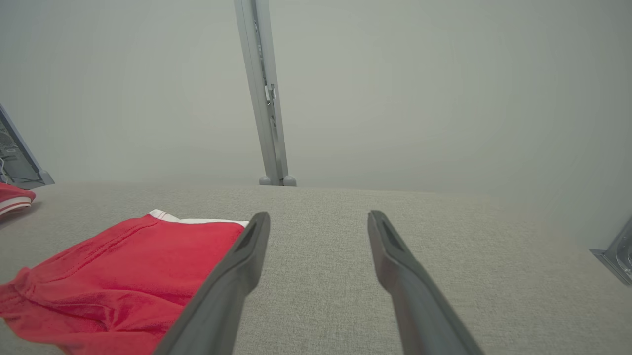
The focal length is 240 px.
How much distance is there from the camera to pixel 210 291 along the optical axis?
2.67 inches

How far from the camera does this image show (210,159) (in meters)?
0.759

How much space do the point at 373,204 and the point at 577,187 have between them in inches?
24.28

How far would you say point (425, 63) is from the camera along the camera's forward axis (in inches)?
20.74

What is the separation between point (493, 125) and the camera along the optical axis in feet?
1.847

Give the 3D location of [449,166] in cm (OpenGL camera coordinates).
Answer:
(35.1, 8.1, -63.6)

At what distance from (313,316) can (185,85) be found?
0.684 meters

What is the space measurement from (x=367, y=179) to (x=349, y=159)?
0.251 feet

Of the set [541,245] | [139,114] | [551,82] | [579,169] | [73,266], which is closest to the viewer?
[73,266]

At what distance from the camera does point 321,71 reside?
1.891ft

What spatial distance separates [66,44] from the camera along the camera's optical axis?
2.110 ft

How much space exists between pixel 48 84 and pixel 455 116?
3.888 feet

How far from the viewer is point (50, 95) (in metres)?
0.743

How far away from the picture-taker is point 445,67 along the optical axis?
52.4 cm

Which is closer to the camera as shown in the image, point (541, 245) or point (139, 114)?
point (541, 245)

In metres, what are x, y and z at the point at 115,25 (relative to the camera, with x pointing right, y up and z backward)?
(-0.503, 0.436, -0.595)

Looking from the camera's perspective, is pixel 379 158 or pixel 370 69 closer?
pixel 370 69

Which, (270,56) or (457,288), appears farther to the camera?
(270,56)

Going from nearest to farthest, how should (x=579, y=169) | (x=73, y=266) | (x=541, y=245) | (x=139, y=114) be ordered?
(x=73, y=266) < (x=541, y=245) < (x=579, y=169) < (x=139, y=114)

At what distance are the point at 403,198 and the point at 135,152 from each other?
85.2 centimetres

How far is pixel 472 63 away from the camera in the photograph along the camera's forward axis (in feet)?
1.672

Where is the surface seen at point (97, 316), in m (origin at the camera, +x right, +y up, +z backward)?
(-0.160, -0.088, -0.175)

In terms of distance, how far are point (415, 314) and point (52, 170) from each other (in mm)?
1375
